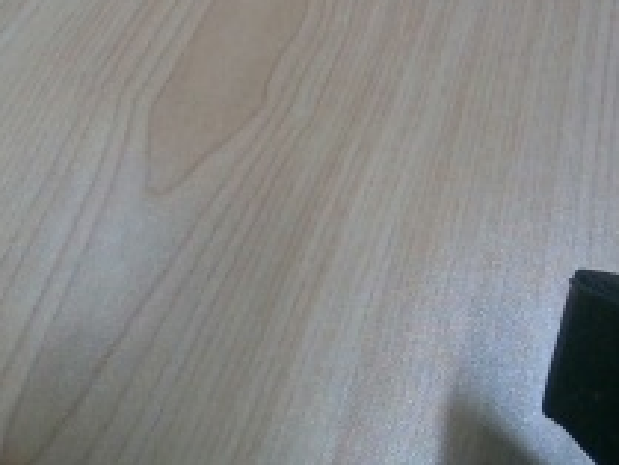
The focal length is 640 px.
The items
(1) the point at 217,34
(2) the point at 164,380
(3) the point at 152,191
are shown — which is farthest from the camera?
(1) the point at 217,34

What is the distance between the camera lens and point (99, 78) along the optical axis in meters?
0.140

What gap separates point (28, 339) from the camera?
0.104 metres

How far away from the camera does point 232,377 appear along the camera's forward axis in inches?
4.12

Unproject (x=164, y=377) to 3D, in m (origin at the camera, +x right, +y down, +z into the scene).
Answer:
(-0.024, 0.024, 0.103)

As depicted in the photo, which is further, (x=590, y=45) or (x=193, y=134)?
(x=590, y=45)

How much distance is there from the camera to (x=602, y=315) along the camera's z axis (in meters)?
0.084

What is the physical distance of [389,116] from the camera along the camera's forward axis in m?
0.141

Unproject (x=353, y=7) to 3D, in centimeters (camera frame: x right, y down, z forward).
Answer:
(0.9, -5.3, 16.0)

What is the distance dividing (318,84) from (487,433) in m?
0.079

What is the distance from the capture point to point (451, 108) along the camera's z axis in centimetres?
14.4

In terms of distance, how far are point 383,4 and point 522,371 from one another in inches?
3.65

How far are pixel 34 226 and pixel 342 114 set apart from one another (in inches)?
2.66

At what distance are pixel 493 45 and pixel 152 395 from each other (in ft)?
0.358

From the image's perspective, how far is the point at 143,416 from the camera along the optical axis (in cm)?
9.9

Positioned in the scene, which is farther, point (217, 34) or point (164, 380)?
point (217, 34)

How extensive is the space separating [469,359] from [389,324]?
0.014 meters

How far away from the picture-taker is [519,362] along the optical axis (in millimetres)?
113

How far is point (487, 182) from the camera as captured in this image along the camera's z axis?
0.134 meters

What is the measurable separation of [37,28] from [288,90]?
0.063 m

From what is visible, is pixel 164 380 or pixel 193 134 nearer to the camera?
pixel 164 380

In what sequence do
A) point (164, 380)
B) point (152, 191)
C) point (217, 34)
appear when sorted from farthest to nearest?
point (217, 34), point (152, 191), point (164, 380)

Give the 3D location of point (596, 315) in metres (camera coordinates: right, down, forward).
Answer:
(0.034, 0.010, 0.085)
